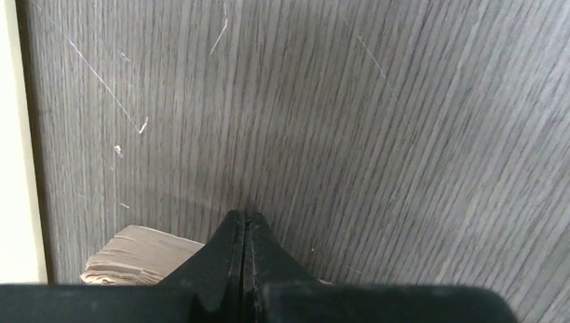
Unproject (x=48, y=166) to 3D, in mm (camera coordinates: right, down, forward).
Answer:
(-107, 2, 174)

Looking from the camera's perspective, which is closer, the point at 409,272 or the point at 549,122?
the point at 549,122

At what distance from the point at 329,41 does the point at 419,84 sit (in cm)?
2.8

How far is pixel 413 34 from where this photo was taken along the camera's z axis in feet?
0.36

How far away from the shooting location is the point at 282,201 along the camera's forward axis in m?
0.14

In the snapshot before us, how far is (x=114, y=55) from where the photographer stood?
5.63 inches

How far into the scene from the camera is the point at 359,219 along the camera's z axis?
13.5 centimetres

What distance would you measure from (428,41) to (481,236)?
6.0 centimetres

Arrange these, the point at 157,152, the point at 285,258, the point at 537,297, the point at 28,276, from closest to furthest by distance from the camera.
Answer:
1. the point at 285,258
2. the point at 537,297
3. the point at 157,152
4. the point at 28,276

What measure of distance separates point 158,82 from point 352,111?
69 millimetres

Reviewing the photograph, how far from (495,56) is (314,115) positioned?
50 mm

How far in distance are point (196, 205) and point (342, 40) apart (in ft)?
0.27

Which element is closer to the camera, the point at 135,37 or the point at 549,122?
the point at 549,122

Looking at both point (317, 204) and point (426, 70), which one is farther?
point (317, 204)

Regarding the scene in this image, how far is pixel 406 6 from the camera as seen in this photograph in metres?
0.11

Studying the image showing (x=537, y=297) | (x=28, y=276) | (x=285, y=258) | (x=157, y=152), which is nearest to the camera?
(x=285, y=258)

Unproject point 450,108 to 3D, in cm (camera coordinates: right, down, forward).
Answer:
(4.5, -1.4, 11.4)

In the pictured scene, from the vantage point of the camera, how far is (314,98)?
12.5 centimetres

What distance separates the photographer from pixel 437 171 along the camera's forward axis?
121 millimetres

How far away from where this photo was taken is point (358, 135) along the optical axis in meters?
0.12

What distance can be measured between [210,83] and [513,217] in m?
0.10

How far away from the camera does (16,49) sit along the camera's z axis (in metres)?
0.14

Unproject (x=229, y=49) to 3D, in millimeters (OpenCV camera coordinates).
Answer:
(-18, -36, 128)
